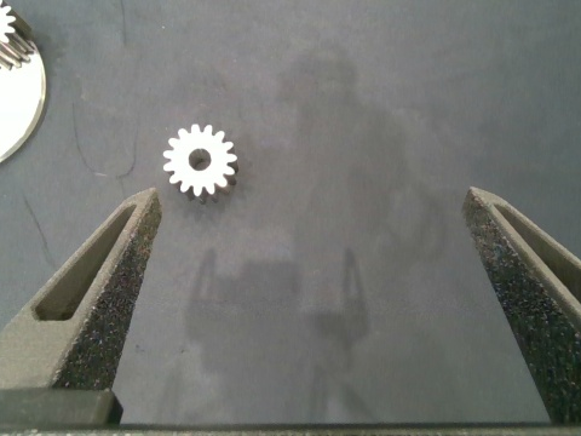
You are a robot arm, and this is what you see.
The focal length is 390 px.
From the lens, the larger gear located at (200, 160) is about 28.6 cm away.
The vector from the larger gear located at (200, 160) to the point at (283, 251) has a length of 9.1 cm.
The segment joining the point at (270, 107) and the point at (73, 323) has a length of 25.7 cm.
The estimated depth of the point at (283, 251) from the camera is 29.6 cm.
From the viewpoint of this photo, the point at (73, 323) is 7.4 cm away.
